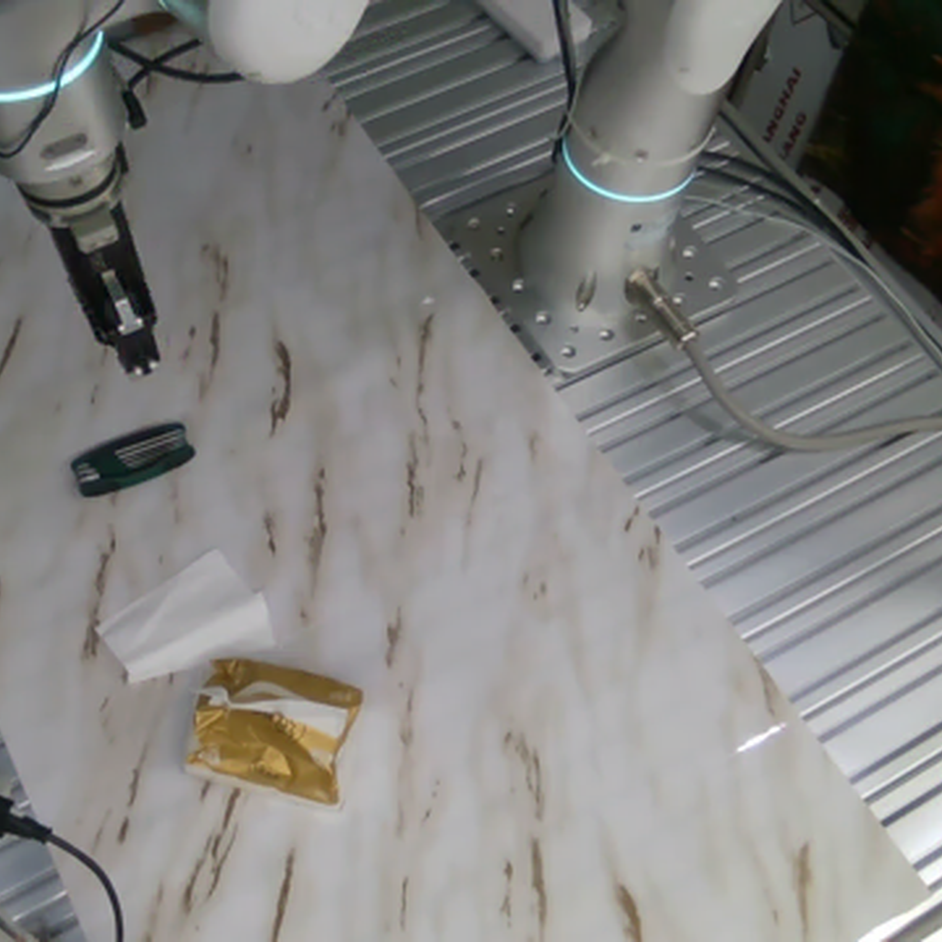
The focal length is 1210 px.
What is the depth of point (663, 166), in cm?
105.8
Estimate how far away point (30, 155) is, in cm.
73.9
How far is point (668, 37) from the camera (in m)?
0.925
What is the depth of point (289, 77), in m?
0.661
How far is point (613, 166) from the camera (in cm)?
106.6
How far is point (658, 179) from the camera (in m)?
1.073
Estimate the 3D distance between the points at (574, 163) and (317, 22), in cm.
51.8
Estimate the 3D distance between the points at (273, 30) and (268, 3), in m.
0.015
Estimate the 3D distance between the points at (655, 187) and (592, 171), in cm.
5.8
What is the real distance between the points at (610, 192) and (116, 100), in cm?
51.4
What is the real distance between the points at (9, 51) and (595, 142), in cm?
57.1
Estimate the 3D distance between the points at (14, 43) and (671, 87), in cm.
55.3
